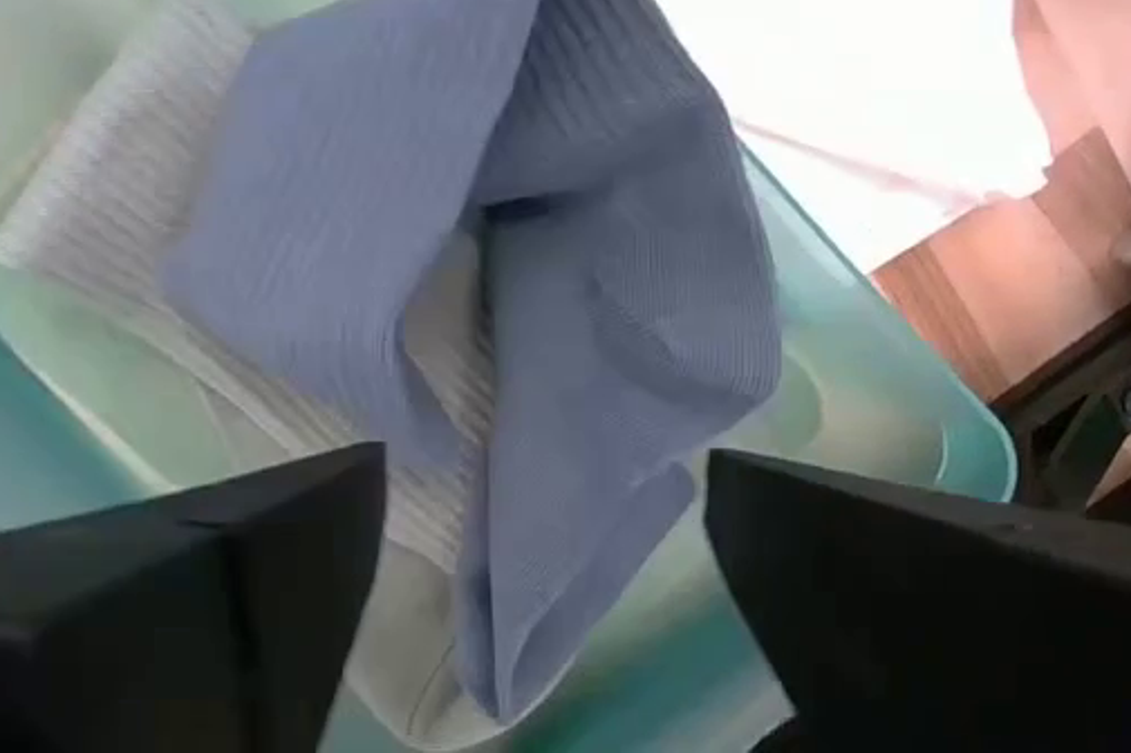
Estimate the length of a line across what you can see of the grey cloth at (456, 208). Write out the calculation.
Actual size ≈ 15.9 cm
Endpoints: (309, 15), (684, 505)
Size in pixels = sqrt((684 - 309)^2 + (505 - 15)^2) = 617 px
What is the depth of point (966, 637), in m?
0.07
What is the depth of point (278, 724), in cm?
7.3
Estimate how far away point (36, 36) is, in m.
0.18
